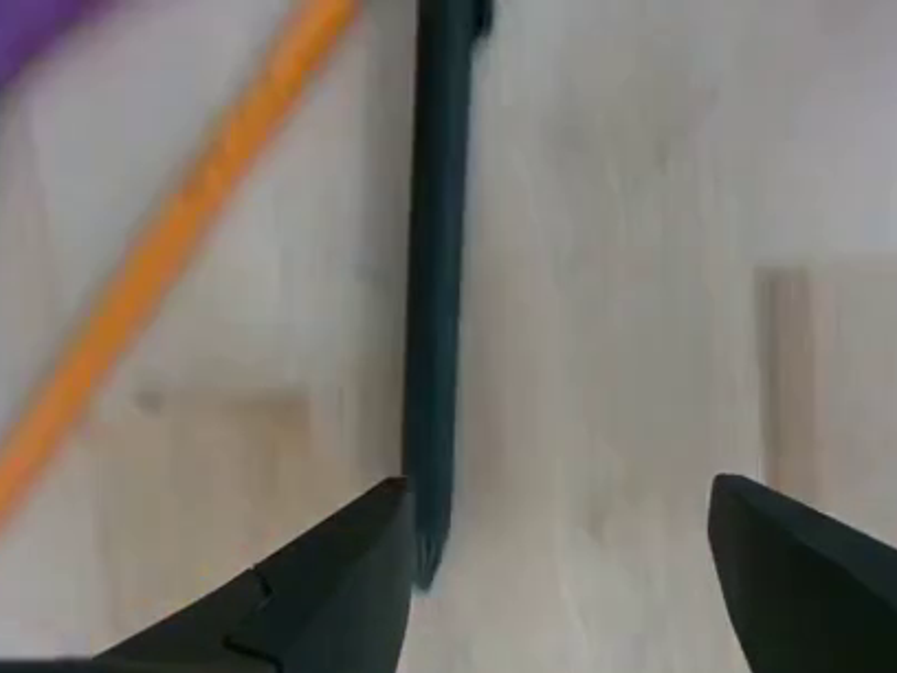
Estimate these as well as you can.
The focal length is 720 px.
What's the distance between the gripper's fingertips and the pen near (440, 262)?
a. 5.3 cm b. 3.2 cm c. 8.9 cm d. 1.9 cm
a
